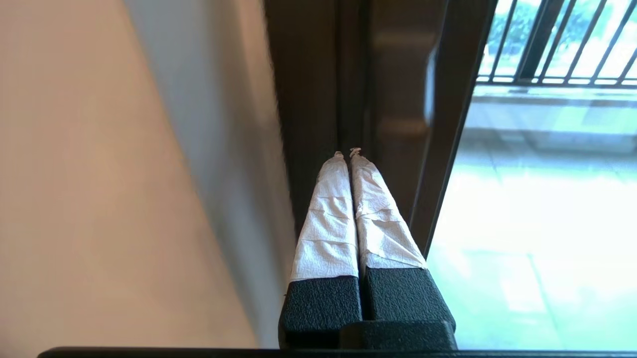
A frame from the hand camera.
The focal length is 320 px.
Question: please estimate depth for the point at (495,106)
Give it in metres. A rough figure will do.
Answer: The z-distance from the camera to the point at (495,106) is 1.8 m.

Question: How far back from the lens is the point at (517,144)? Give it in metres. A rough figure will do.
Answer: Relative to the camera, the point at (517,144) sits at a depth of 1.9 m.

Question: In this picture, how far from the camera is the point at (489,148)? Give it in metres. A rough figure will do.
Answer: The range from the camera to the point at (489,148) is 1.9 m.

